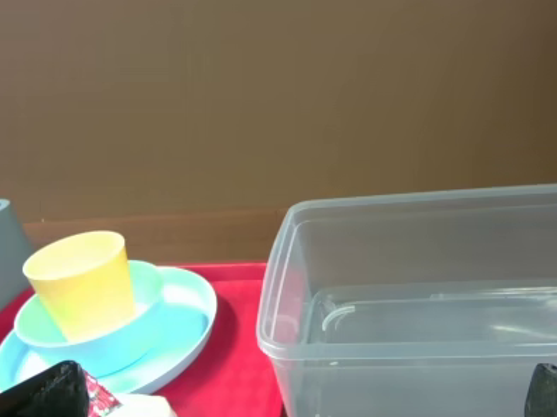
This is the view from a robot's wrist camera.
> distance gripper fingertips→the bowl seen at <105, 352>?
293 mm
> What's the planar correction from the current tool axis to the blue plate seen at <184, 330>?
106 mm left; 181 mm down
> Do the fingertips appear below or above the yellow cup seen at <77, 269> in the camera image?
below
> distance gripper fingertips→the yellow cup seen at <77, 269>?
312 mm
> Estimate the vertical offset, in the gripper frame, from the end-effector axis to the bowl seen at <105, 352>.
162 mm down
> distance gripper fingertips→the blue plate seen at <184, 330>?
322 mm
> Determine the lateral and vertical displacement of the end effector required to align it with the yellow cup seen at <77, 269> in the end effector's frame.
179 mm left; 112 mm down
